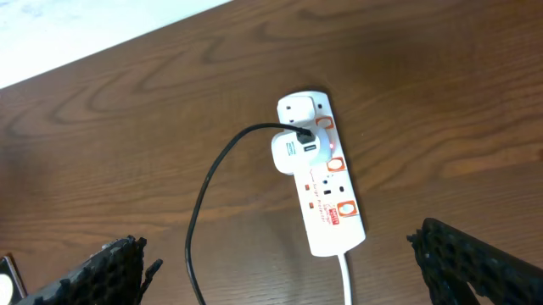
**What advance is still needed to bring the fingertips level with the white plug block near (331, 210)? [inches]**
8

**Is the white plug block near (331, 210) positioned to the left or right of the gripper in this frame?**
right

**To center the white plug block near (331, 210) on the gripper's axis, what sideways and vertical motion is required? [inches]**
right: 3, then down: 5

